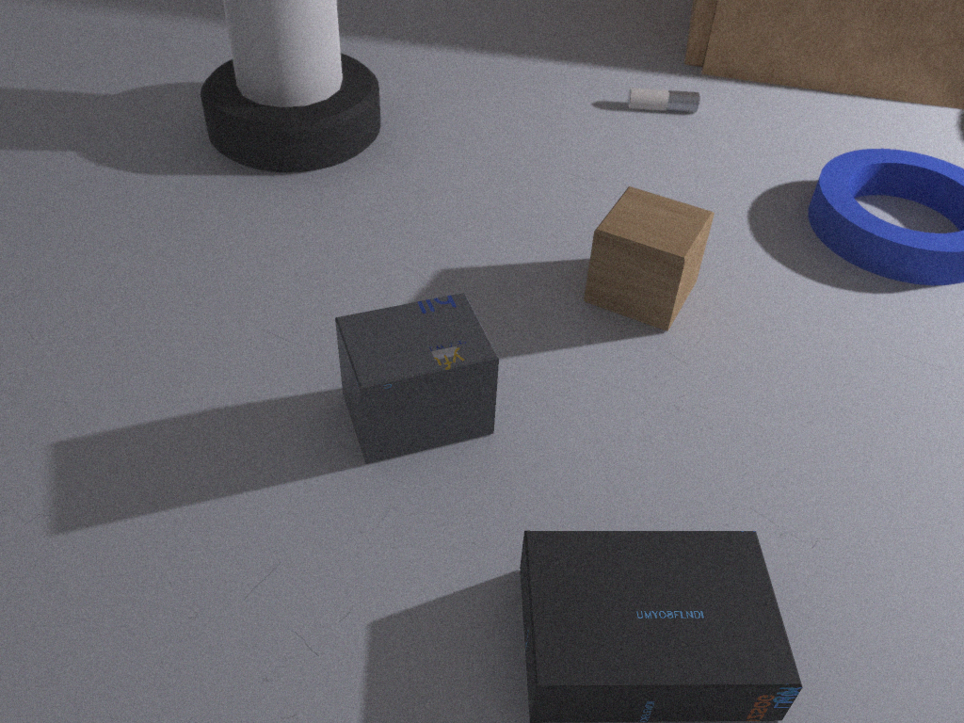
### What's the camera depth reading for the battery at column 663, row 100? Give it in centimeters.
63.5 cm

### Depth check: is the block at column 647, row 257 in front of the box at column 652, row 628 from the camera's point of view? True or false?
false

### what depth is point column 712, row 245 at
Give it in centimeters.
52.7 cm

